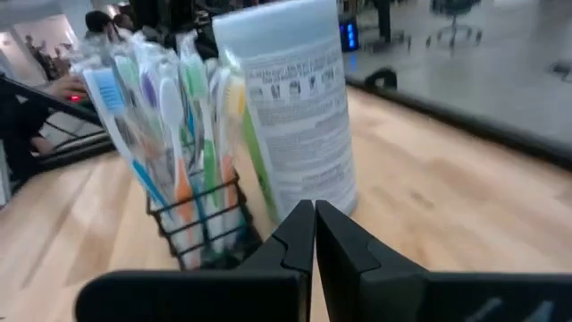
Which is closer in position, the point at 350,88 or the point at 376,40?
the point at 350,88

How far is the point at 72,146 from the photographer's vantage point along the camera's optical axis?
2.167ft

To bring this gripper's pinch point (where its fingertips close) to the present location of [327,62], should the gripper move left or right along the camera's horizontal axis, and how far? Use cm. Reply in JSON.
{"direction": "right", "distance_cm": 2.3}

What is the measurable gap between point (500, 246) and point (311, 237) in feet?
0.824

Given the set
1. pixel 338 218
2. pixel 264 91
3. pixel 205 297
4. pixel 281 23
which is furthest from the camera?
pixel 264 91

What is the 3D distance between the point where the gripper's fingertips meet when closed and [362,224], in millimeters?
206

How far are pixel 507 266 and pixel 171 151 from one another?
0.277 m

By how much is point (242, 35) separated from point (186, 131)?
0.083 m

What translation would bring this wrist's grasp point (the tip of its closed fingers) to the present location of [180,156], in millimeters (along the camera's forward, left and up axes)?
(105, 89, 23)

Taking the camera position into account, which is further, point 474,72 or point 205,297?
point 474,72

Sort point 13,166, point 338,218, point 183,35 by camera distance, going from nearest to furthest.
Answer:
point 338,218, point 183,35, point 13,166

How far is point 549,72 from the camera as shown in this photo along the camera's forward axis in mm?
2630

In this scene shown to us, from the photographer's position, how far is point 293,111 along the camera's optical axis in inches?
9.35

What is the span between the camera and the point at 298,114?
0.239 metres

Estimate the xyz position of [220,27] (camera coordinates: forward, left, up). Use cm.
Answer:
(22.7, 5.2, 10.6)

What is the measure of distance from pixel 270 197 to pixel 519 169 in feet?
0.920

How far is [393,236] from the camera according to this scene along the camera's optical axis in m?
0.277

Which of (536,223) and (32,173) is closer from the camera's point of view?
(536,223)

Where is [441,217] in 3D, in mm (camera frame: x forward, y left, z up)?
(285, -153, -55)

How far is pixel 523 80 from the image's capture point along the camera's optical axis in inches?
103.03

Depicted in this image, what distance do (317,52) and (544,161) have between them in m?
0.299

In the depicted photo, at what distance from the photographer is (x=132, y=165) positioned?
21.5cm

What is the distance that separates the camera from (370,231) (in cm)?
28.8

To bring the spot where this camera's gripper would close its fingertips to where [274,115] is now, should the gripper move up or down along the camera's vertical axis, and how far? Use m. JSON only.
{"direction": "up", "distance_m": 0.057}

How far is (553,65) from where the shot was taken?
8.920ft

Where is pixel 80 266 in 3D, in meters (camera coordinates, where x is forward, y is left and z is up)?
(0.329, 0.236, -0.121)

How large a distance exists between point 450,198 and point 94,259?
40.7cm
